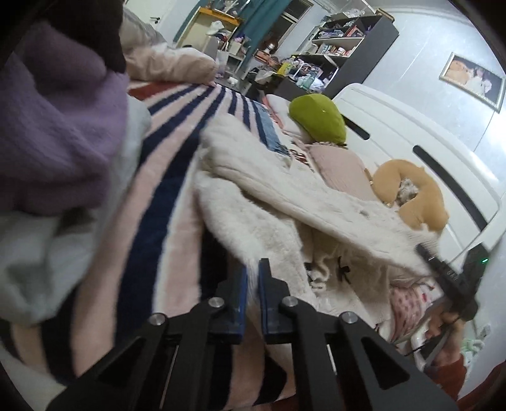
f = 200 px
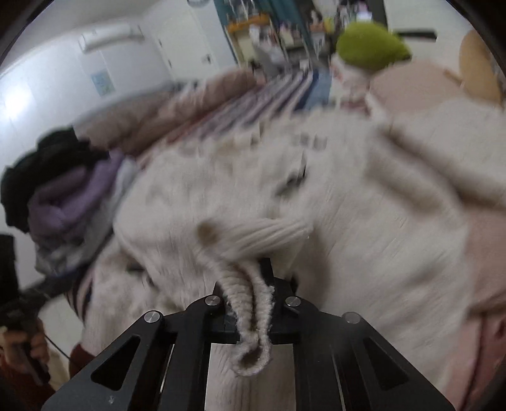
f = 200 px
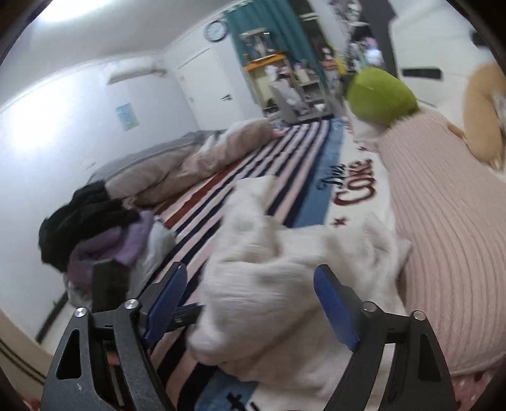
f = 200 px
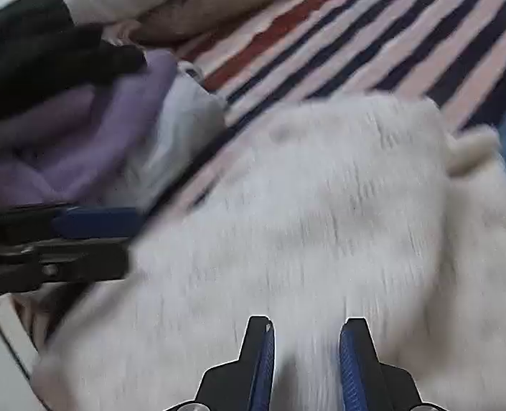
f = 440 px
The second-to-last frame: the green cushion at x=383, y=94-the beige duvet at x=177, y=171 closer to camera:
the green cushion
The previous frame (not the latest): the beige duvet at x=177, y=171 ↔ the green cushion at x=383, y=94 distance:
35.5 inches
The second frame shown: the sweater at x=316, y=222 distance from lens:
5.8 inches
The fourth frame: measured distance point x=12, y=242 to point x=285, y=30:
22.1 inches
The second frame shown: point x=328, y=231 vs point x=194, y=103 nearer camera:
point x=328, y=231
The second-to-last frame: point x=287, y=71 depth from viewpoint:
84.6 inches
